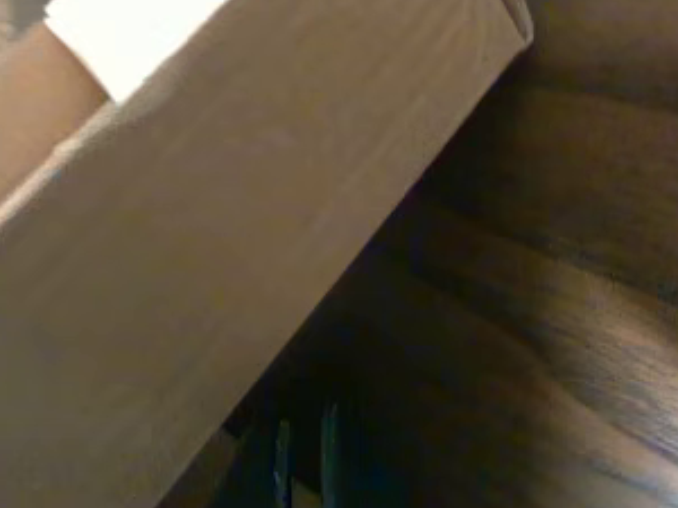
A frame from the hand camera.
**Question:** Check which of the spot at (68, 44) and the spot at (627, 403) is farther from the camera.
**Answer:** the spot at (68, 44)

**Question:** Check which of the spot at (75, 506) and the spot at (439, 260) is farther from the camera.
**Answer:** the spot at (439, 260)

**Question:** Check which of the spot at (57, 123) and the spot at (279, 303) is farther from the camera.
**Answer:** the spot at (57, 123)

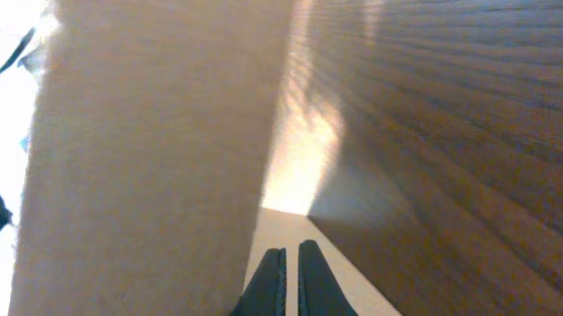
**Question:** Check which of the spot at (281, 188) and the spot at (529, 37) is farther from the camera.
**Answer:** the spot at (281, 188)

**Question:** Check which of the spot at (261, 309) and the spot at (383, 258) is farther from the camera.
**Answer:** the spot at (383, 258)

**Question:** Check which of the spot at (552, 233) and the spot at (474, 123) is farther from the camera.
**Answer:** the spot at (474, 123)

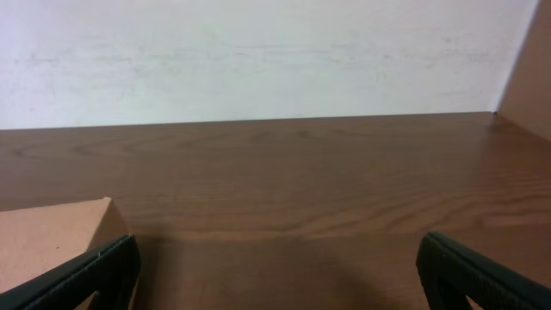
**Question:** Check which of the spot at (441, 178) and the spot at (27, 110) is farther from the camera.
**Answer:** the spot at (27, 110)

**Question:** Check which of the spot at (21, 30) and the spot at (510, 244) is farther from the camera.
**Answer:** the spot at (21, 30)

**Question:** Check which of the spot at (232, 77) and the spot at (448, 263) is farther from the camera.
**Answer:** the spot at (232, 77)

